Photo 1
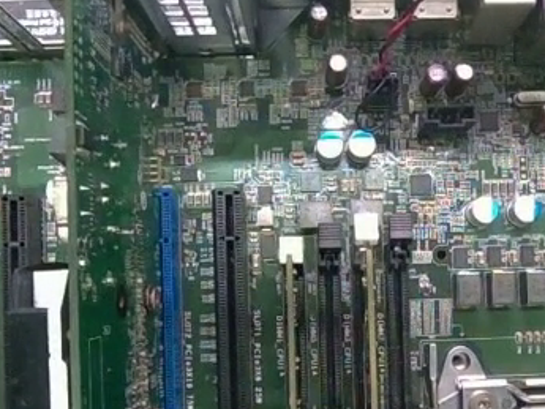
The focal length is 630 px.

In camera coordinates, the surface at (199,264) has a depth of 19 cm.
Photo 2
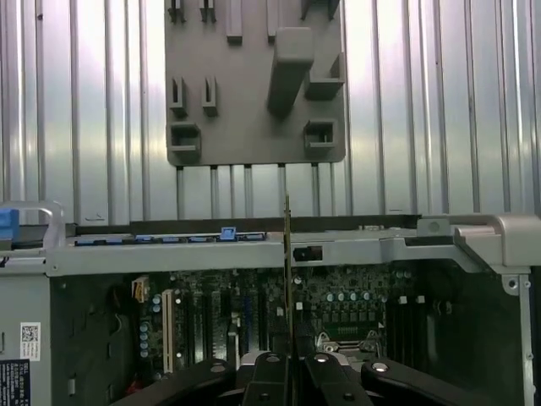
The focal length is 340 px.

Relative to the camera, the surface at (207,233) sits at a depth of 36 cm.
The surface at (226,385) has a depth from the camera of 10 cm.
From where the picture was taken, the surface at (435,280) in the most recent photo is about 36 cm away.
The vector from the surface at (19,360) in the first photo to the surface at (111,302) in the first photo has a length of 2 cm.
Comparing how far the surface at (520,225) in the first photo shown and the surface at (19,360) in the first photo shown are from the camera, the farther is the surface at (520,225) in the first photo shown.
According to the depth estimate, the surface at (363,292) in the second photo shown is 37 cm from the camera.
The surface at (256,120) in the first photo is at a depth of 20 cm.
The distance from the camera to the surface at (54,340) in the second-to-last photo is 12 cm.
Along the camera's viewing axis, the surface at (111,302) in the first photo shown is 14 cm out.
